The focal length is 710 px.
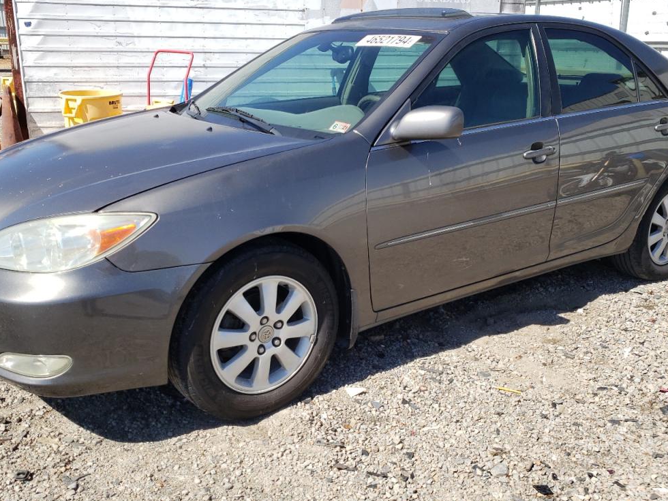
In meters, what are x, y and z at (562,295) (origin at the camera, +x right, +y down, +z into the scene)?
(1.45, 0.28, 4.48)

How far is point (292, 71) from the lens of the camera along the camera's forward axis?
4052mm

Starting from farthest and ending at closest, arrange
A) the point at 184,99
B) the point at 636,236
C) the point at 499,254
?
the point at 184,99, the point at 636,236, the point at 499,254

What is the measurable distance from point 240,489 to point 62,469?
70 cm

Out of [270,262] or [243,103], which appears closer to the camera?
[270,262]

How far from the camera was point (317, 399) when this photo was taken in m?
3.24

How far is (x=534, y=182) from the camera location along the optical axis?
3706mm

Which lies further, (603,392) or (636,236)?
(636,236)

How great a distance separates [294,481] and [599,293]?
8.77 feet

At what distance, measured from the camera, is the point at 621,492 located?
2.62m

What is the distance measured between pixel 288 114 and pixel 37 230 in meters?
1.40

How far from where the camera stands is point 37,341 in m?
2.58

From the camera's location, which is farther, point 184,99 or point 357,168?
point 184,99

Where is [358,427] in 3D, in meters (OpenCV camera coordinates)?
(0.10, 0.76, 3.03)

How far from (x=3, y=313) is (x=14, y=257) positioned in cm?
21

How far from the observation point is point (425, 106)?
3346 millimetres

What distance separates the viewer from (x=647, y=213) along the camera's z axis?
4.45m

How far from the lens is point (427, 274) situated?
3.44 metres

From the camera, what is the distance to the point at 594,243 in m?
4.21

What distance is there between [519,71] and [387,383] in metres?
1.81

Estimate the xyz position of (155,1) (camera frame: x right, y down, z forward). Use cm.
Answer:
(-215, -301, 854)

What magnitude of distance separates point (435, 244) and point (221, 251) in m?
1.14

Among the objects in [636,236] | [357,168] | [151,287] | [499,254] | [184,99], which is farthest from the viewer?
[184,99]
